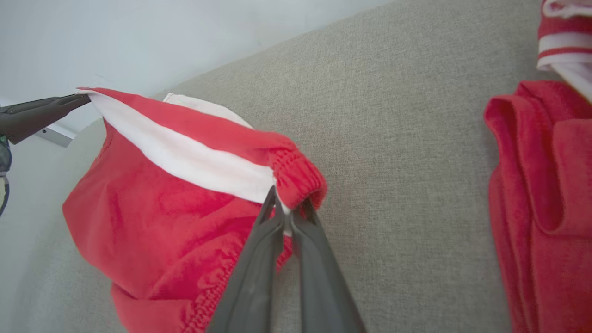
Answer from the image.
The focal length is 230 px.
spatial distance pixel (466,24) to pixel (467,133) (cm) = 9.5
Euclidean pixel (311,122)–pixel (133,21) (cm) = 46.8
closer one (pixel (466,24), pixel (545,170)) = pixel (545,170)
